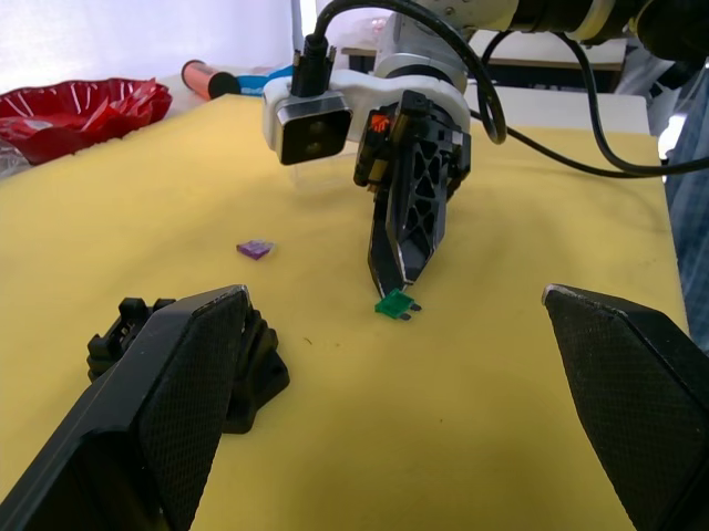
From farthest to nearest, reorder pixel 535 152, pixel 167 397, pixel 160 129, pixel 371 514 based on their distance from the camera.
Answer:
pixel 160 129, pixel 535 152, pixel 371 514, pixel 167 397

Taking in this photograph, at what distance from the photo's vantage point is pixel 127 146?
46.0 cm

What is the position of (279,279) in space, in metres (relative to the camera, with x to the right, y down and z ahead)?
(-0.043, 0.010, 0.254)

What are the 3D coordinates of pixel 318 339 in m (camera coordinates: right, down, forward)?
(-0.017, 0.037, 0.212)

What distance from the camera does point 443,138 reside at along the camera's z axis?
0.766ft

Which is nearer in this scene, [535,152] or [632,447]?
[632,447]

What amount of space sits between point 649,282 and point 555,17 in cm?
16.3

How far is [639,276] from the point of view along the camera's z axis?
0.24 metres

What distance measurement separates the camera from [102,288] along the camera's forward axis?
0.26m

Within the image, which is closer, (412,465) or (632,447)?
(632,447)

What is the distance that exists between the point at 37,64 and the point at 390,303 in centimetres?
78.6

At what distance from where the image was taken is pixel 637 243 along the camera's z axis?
10.71 inches

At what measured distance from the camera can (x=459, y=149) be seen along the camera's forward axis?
23.7cm

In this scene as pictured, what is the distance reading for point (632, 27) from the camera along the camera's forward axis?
0.26 m

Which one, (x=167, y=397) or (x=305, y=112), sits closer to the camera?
(x=167, y=397)

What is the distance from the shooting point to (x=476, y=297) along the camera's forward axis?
0.753 feet

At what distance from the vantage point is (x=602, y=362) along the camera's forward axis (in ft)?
0.26

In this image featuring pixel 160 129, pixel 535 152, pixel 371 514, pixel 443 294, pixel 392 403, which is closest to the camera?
pixel 371 514

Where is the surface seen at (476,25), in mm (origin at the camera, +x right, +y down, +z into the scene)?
(72, -139, 256)

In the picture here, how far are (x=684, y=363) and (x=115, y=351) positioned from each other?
0.18 m

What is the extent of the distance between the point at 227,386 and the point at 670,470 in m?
0.07

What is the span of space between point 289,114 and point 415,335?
132 millimetres

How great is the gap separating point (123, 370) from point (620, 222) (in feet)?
1.04
